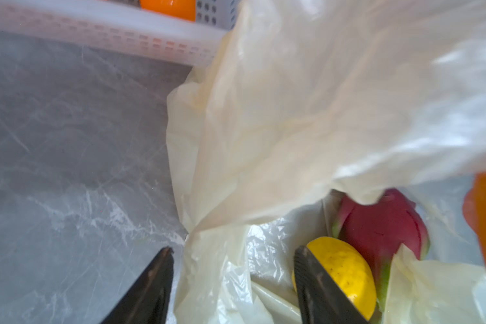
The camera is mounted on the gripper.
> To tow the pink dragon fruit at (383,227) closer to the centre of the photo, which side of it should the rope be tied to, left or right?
Left.
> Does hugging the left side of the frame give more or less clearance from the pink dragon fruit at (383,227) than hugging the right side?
More.
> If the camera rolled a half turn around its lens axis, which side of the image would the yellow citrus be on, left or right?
Left.
